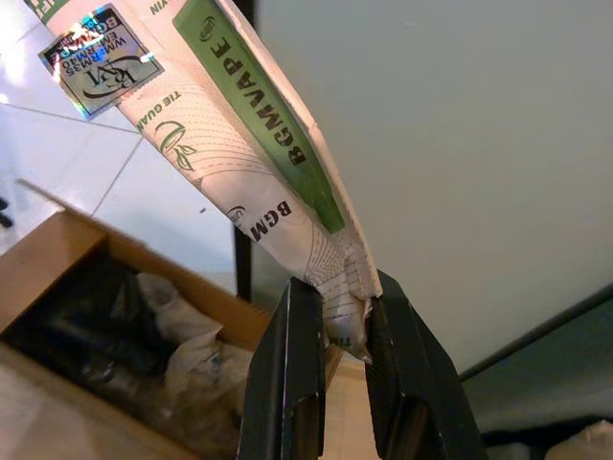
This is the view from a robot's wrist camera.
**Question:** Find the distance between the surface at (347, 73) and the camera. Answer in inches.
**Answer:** 10.1

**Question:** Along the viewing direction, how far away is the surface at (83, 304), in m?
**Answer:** 0.532

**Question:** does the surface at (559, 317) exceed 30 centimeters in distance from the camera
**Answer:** Yes.

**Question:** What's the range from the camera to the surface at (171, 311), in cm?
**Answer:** 54.7

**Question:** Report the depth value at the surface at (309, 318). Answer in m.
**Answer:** 0.077

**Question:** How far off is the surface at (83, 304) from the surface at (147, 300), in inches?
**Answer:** 3.2

